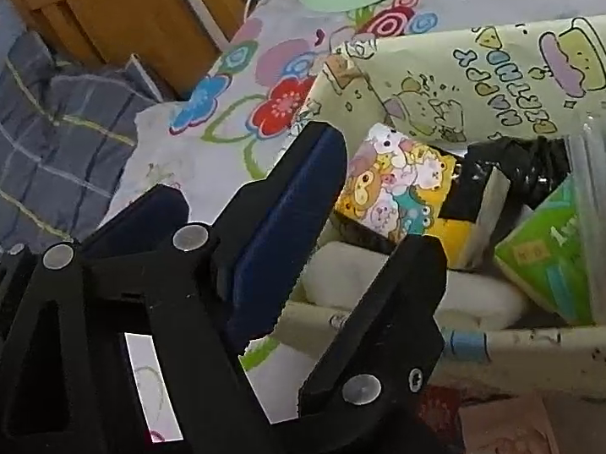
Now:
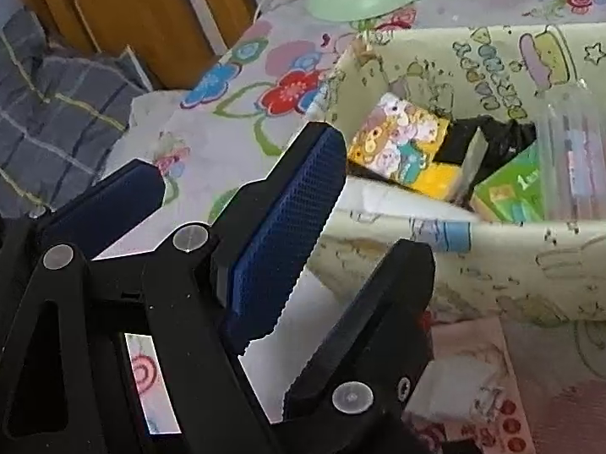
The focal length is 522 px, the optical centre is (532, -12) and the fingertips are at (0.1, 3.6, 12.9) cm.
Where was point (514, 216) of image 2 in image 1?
[549, 281]
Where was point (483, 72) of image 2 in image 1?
[497, 83]
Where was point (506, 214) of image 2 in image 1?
[539, 279]
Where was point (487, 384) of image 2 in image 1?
out of view
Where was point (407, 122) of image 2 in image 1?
[404, 161]
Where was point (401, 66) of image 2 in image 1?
[392, 83]
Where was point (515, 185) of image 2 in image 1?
[549, 240]
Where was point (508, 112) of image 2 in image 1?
[533, 128]
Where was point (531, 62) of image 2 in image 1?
[556, 66]
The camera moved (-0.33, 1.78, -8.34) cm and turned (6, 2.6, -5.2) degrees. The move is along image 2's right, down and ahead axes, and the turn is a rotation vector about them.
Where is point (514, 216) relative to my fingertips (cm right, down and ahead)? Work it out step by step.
Match in image 1: (549, 281)
Lens distortion: too large to triangulate
Depth ≈ 25.9 cm
Right of the camera ≈ -1.0 cm
Down from the camera ≈ 12.1 cm
From the fingertips = (right, down, depth) − fingertips = (-1.0, 12.1, 25.9) − (0.1, 3.6, 12.9) = (-1.1, 8.5, 13.0) cm
Between the fingers? no
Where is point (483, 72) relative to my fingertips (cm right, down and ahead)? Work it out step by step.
Match in image 1: (497, 83)
Lens distortion: small
Without the rotation = (497, 83) rotated by (-6, -2.6, 5.2) degrees = (461, 136)
Disparity in y = 136 − 72 = 64 px
Pixels from centre = 136 − (-12) = 148 px
Depth = (focal length × move down − pixels from centre × move ahead) ÷ disparity = (522 × 1.78 − 148 × (-8.34)) ÷ 64 = (929.16 − (-1234.32)) ÷ 64 = 2163.48 ÷ 64 = 33.8 cm
Right of the camera = (x − centre x) × depth ÷ focal length = (483 − 532) × 33.8 ÷ 522 = -3.2 cm
Down from the camera = (y − centre y) × depth ÷ focal length = (72 − (-12)) × 33.8 ÷ 522 = 5.4 cm
From the fingertips = (right, down, depth) − fingertips = (-3.2, 5.4, 33.8) − (0.1, 3.6, 12.9) = (-3.3, 1.8, 20.9) cm
Between the fingers? no
